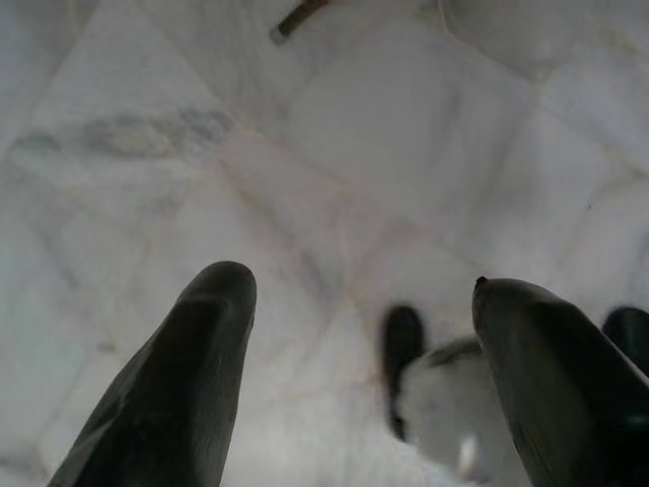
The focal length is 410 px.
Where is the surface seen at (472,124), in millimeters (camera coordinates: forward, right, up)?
(645, 231, 190)

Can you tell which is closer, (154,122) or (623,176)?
(623,176)

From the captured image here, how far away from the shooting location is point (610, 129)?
0.625 metres

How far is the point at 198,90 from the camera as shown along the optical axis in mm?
693

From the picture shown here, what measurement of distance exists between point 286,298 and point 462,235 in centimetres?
29.9

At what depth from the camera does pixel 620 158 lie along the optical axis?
0.623 meters

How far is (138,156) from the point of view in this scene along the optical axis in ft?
2.305

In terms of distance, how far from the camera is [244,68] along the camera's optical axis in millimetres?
685

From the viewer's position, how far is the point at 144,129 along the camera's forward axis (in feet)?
2.310

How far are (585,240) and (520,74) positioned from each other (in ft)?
0.920

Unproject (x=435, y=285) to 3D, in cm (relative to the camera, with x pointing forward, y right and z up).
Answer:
(64.4, 17.1, -6.6)

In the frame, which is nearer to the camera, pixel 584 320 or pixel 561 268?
pixel 584 320

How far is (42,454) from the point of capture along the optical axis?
71.6 centimetres

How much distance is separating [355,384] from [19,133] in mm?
774

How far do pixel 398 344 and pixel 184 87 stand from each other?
1.835ft

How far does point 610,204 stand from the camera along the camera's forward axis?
2.042 feet

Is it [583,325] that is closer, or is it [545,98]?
[583,325]

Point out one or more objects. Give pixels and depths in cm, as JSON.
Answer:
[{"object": "pale marble floor", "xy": [304, 152], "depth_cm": 66.9}]
